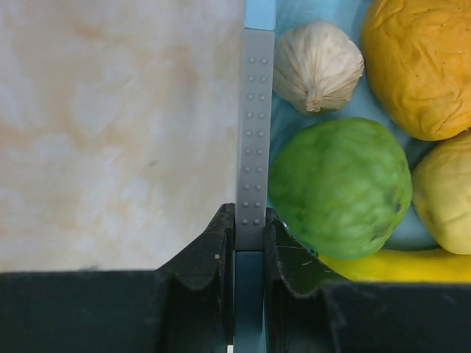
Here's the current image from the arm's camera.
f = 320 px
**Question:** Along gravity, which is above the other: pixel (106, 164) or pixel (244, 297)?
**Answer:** pixel (244, 297)

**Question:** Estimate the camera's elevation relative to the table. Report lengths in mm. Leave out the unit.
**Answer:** 198

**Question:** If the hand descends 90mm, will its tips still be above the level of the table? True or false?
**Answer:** false

